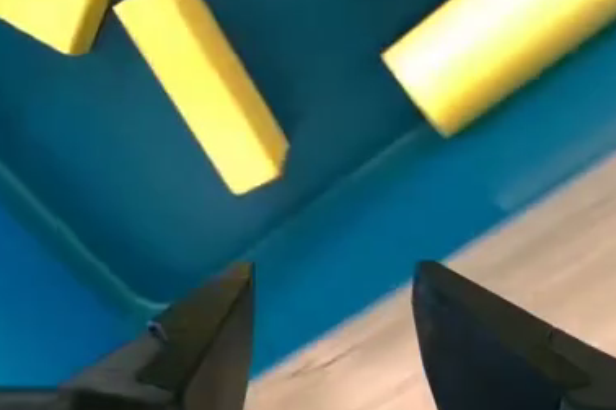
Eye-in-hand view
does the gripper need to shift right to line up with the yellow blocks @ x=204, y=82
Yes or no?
No
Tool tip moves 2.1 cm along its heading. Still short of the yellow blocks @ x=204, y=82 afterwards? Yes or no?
Yes
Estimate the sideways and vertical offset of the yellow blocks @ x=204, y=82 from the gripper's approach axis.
Left: 3.4 cm / up: 3.6 cm
